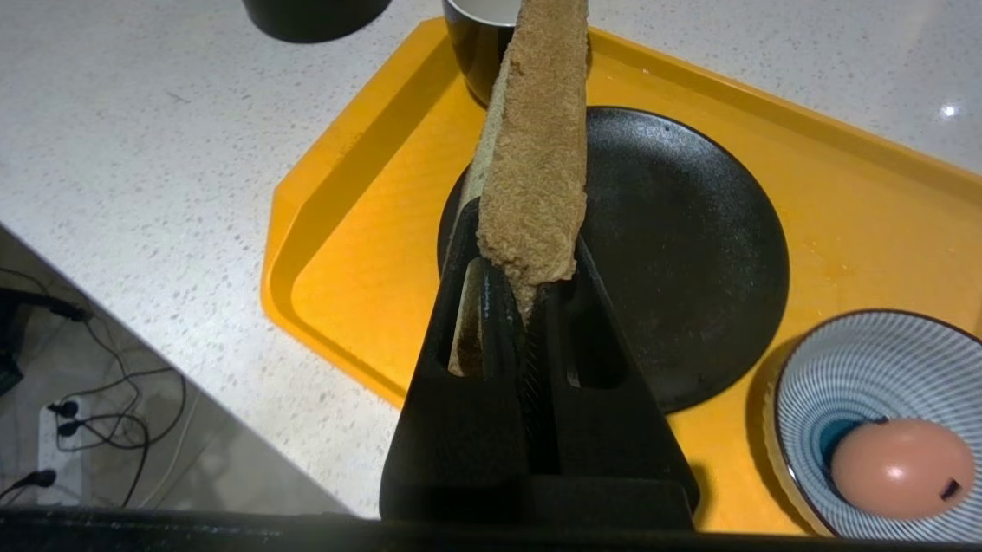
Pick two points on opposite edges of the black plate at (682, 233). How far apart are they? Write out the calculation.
Physical span ≈ 17.6 cm
Opposite edges: (633, 109), (740, 376)
Apparent span = √((740 - 633)² + (376 - 109)²) = 288 px
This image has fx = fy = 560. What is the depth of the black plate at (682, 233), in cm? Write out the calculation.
Distance from the camera = focal length × physical span / apparent span = 560 × 17.6 / 288 = 34.2 cm
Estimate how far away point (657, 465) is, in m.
0.072
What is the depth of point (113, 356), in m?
1.207
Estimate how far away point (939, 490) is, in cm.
24.1
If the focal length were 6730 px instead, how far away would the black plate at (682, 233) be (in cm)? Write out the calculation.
Distance from the camera = focal length × physical span / apparent span = 6730 × 17.6 / 288 = 411.3 cm
